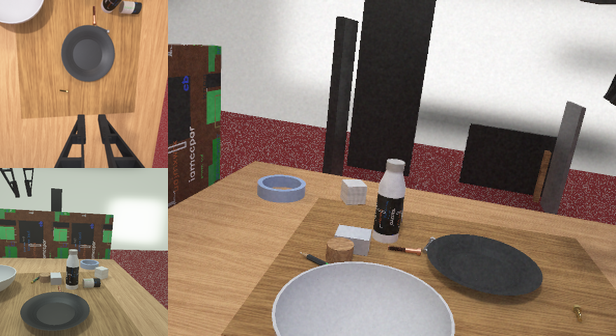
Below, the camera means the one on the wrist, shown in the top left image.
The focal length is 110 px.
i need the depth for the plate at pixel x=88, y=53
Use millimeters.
The plate at pixel x=88, y=53 sits about 385 millimeters away.
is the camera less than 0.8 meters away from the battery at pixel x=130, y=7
Yes
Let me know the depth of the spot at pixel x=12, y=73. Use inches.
That's 13.9 inches.
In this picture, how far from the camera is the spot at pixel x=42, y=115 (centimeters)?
The camera is 38.8 centimeters from the spot at pixel x=42, y=115.
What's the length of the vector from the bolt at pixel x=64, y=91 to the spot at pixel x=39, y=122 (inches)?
Somewhere around 5.6 inches.
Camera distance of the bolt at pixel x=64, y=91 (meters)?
It's about 0.384 meters away.
